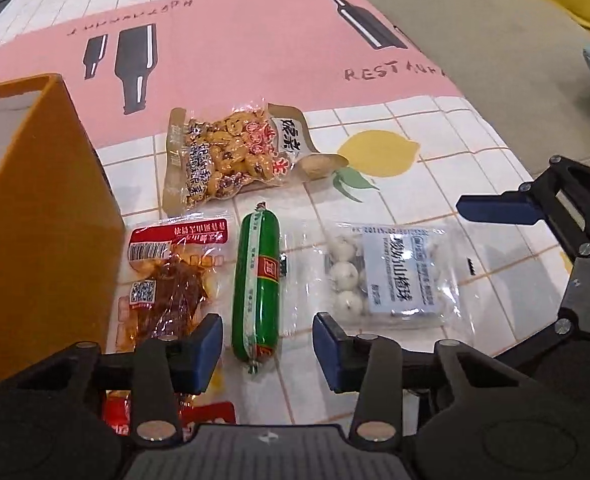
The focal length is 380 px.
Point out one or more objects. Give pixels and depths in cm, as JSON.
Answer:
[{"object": "red dried-meat packet", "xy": [167, 278], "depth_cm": 19.0}, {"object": "orange box", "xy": [30, 218], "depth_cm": 10.6}, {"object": "green sausage", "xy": [257, 284], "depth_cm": 18.0}, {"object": "peanut bag", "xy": [235, 153], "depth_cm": 22.3}]

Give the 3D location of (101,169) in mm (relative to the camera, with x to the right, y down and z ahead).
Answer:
(-98, -36, 170)

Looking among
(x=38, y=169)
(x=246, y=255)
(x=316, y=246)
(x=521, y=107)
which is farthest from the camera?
(x=521, y=107)

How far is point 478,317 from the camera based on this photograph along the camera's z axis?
7.98 inches

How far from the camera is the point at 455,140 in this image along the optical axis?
27.9cm

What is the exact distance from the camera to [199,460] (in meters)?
0.053

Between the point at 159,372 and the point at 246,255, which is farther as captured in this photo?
the point at 246,255

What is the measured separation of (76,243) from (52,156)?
0.041 metres

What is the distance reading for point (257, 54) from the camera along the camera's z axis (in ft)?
1.070

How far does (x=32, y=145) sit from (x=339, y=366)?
12.6cm

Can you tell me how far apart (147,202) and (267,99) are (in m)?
0.131

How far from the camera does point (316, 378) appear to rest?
17.9 cm

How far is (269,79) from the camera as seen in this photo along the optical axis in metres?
0.304

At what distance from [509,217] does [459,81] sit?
235 millimetres

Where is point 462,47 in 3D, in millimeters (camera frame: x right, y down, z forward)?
(213, -237, 389)

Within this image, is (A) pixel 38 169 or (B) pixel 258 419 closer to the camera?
(A) pixel 38 169

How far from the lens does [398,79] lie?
31.5cm

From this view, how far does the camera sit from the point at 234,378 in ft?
0.575
